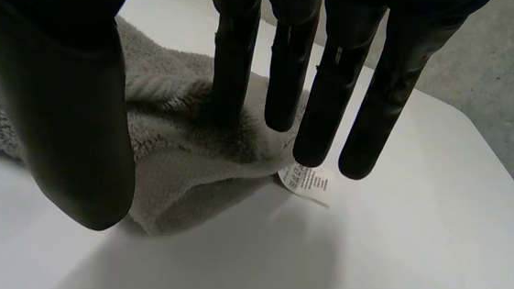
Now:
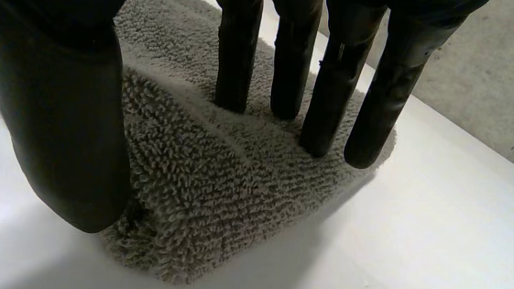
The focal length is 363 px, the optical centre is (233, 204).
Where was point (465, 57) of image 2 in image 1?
out of view
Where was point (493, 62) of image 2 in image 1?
out of view
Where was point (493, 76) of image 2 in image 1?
out of view
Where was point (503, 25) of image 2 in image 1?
out of view
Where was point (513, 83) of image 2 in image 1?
out of view
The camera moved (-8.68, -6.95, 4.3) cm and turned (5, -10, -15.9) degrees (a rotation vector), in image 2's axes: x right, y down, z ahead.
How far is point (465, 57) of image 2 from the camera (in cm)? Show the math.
In image 1: out of view, so can't triangulate
Depth: about 56.2 cm
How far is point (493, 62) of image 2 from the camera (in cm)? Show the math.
In image 1: out of view, so can't triangulate
Depth: about 54.6 cm
